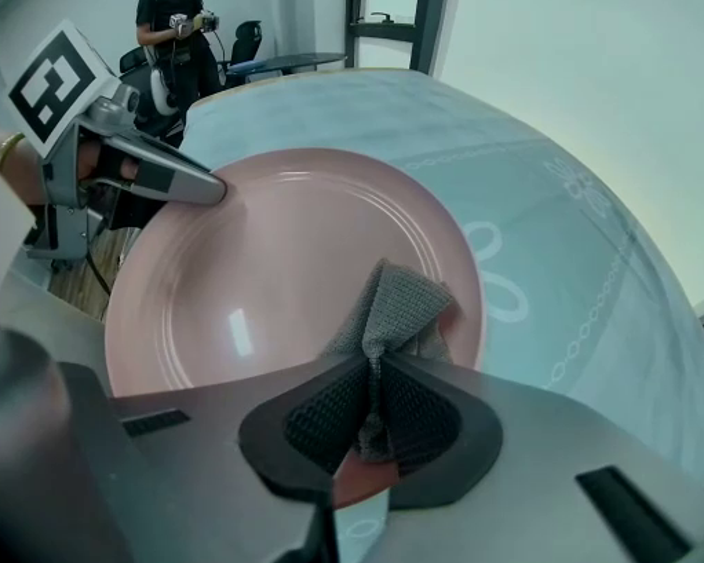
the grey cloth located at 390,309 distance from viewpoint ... 0.11m
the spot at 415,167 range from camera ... 0.21m
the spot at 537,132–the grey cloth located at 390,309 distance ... 0.58m
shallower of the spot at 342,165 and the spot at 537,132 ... the spot at 342,165
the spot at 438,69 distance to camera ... 0.68m
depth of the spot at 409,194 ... 0.16m
